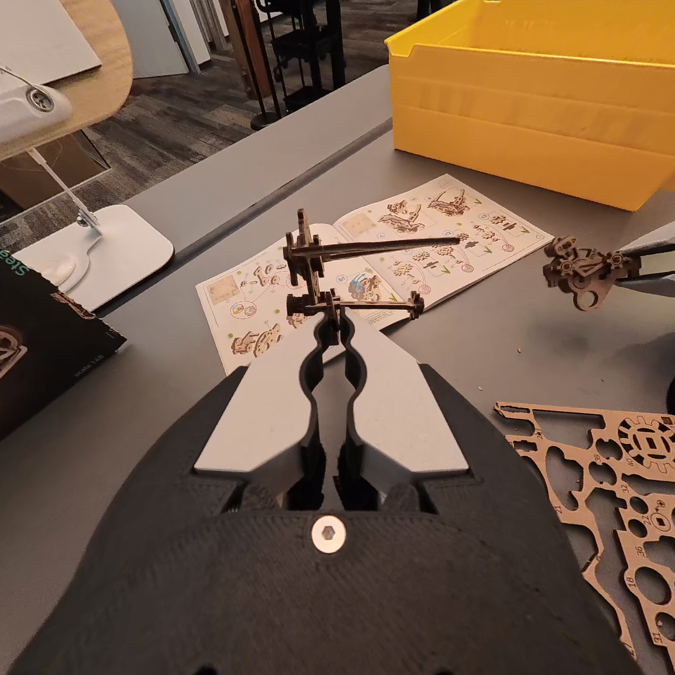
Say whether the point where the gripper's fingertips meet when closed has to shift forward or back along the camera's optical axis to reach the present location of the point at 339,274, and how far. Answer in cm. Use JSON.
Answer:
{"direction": "forward", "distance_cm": 9.3}

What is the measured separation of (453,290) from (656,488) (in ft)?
0.53

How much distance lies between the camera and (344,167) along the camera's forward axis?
1.174 feet

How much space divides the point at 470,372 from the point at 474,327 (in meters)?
0.04

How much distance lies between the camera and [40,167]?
1753 mm

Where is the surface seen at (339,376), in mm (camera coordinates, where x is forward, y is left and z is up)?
(205, -1, -28)

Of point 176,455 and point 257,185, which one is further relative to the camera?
point 257,185

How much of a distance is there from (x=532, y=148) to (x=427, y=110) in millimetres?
116

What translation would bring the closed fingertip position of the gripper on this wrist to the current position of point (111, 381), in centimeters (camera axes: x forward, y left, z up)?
(7.0, 17.7, -4.9)

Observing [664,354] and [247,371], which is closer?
[247,371]

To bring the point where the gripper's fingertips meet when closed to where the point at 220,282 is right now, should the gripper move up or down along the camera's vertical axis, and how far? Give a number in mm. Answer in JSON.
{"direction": "up", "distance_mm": 38}

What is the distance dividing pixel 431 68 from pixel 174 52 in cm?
417.5

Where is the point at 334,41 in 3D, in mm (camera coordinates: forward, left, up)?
(1785, 21, 1864)

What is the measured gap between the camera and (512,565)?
0.152 ft

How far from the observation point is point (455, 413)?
0.08 meters

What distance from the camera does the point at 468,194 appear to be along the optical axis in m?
0.30

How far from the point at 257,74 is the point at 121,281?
266.1 cm

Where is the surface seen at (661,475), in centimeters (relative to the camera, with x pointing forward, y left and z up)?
(14.9, -17.1, -7.3)

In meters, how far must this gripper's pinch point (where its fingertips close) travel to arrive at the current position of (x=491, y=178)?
0.28

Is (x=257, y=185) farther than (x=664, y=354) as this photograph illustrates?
Yes

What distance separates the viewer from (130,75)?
0.664 ft

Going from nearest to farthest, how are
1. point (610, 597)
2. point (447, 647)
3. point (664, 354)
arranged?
1. point (447, 647)
2. point (610, 597)
3. point (664, 354)

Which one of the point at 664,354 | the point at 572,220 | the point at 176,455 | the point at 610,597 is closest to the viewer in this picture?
the point at 176,455

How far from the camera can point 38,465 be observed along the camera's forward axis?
192mm

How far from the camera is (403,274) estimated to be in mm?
246

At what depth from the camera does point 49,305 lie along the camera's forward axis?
7.23 inches

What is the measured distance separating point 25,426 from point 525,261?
1.361ft
